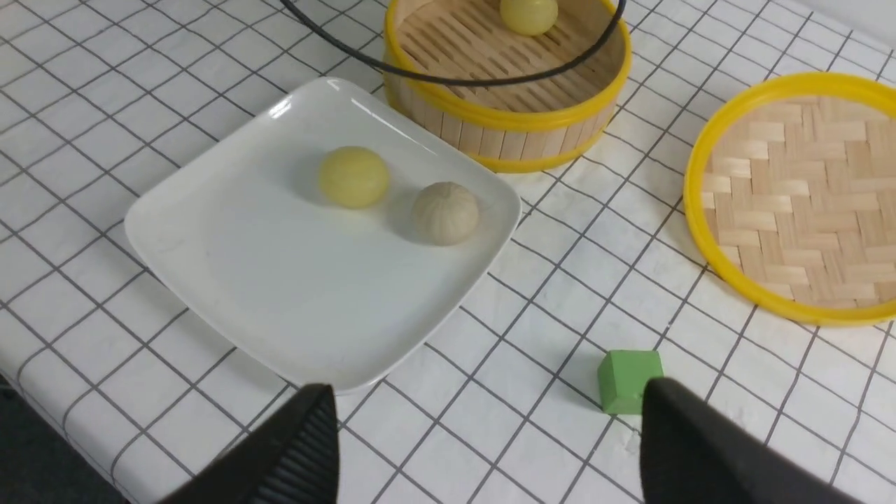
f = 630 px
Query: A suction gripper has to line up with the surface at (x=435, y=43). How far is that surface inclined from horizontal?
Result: about 3°
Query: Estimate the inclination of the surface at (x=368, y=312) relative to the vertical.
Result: about 90°
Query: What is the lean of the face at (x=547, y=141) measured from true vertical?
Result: about 2°
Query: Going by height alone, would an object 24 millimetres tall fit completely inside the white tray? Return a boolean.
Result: false
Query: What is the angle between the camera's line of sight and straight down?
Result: about 34°
